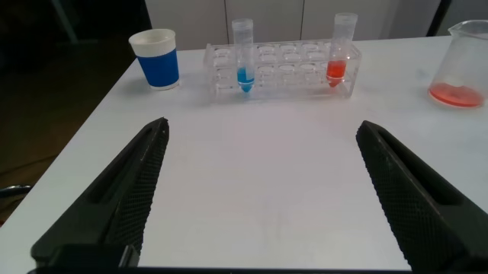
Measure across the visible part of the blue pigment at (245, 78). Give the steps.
Physical size ≈ 3.5 cm
Edge pixels: (245, 70), (245, 91)
Size in pixels = 91 - 70 = 21 px
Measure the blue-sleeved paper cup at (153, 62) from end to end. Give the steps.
Physical size ≈ 10.8 cm
Edge pixels: (151, 30), (156, 89)
Size in pixels = √((156 - 151)² + (89 - 30)²) = 59 px
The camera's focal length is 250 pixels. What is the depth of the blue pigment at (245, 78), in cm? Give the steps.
Depth = focal length × physical size / size in pixels = 250 × 3.5 / 21 = 41.7 cm
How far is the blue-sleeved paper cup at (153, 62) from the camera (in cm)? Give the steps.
Depth = focal length × physical size / size in pixels = 250 × 10.8 / 59 = 45.8 cm
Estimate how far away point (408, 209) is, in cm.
8.2
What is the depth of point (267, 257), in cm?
22.3
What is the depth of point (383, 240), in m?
0.228
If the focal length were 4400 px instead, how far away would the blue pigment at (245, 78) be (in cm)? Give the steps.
Depth = focal length × physical size / size in pixels = 4400 × 3.5 / 21 = 733.3 cm
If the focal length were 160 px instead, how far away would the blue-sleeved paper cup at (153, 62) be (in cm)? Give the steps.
Depth = focal length × physical size / size in pixels = 160 × 10.8 / 59 = 29.3 cm
